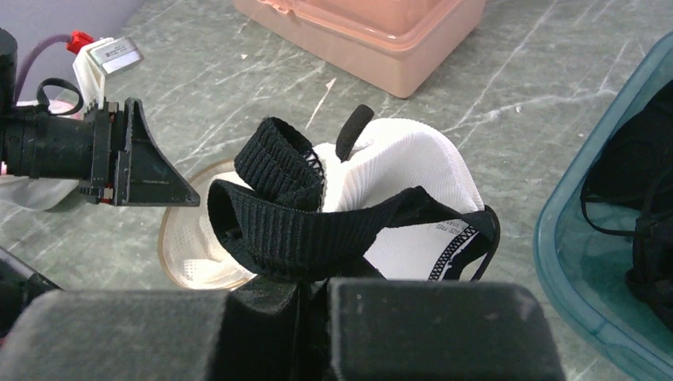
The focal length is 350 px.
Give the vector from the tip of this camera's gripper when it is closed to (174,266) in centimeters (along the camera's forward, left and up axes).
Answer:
(22.2, 17.6, -6.5)

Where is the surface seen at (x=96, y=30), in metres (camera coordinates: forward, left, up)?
(0.679, 0.491, 0.316)

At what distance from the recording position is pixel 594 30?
47.0cm

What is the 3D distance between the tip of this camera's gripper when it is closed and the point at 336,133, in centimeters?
33.9

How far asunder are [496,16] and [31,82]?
79.7 centimetres

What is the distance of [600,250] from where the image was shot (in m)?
0.344

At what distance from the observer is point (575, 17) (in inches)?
19.15

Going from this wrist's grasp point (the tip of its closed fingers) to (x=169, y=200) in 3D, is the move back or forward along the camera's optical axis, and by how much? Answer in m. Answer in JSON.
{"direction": "forward", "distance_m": 0.200}

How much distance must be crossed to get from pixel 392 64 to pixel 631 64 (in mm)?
311

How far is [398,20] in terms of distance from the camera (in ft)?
1.174

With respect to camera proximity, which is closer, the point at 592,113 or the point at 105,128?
the point at 105,128

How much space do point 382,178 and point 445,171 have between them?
3.0cm

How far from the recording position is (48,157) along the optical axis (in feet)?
0.926

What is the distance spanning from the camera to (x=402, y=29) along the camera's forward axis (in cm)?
36.7

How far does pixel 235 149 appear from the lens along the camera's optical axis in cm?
49.6

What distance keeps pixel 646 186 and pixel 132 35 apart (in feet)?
2.758

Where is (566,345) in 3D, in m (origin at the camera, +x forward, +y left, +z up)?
(0.318, -0.209, -0.146)

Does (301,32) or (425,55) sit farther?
(301,32)

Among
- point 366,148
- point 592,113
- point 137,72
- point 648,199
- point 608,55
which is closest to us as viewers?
point 366,148

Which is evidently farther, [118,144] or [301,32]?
[301,32]

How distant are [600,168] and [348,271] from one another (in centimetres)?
35.6

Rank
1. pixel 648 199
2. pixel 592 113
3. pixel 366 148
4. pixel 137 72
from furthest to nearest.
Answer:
pixel 137 72 → pixel 592 113 → pixel 648 199 → pixel 366 148

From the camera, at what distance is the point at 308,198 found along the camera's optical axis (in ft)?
0.294

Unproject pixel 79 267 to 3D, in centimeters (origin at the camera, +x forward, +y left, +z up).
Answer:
(45.9, 35.5, -10.5)

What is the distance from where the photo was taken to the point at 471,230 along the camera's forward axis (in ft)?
0.448

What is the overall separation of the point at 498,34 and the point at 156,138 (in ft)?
1.773

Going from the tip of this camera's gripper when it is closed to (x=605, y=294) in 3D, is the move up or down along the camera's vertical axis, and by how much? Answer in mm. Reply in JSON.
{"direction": "down", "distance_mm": 82}
